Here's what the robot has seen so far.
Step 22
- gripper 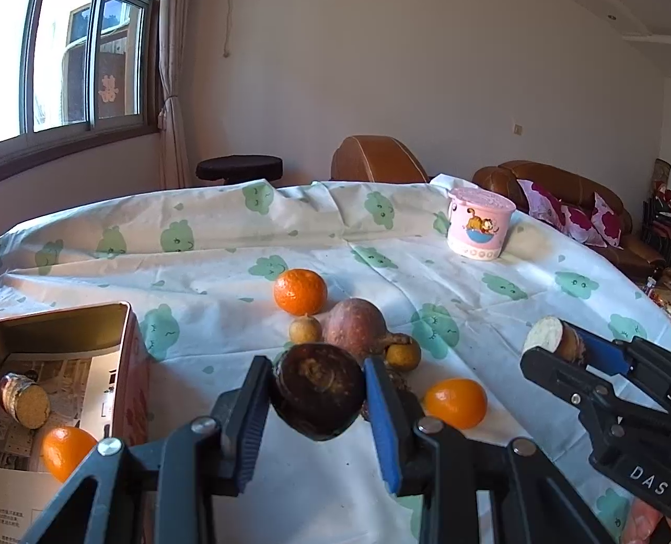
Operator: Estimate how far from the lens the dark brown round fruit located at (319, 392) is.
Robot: 0.101 m
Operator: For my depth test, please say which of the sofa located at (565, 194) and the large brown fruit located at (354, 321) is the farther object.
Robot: the sofa
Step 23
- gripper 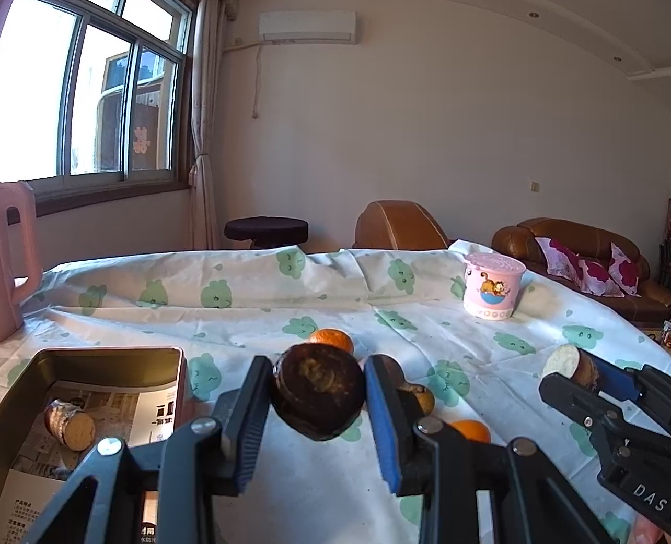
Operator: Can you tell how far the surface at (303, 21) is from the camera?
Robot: 1.991 m
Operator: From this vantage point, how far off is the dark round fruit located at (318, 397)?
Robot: 0.100 m
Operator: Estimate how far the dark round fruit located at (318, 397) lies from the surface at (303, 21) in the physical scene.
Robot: 2.819 m
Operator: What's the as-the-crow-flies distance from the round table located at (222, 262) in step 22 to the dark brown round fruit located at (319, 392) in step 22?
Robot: 0.282 m
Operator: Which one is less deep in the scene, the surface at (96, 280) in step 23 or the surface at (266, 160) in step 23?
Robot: the surface at (96, 280) in step 23
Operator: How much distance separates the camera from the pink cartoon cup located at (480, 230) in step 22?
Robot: 0.401 m
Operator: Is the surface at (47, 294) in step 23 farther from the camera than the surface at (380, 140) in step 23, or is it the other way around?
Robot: the surface at (380, 140) in step 23
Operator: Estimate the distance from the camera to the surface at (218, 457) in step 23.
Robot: 0.066 m
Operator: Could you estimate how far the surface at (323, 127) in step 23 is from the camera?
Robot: 2.367 m
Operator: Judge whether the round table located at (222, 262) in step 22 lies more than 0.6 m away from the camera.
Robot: no
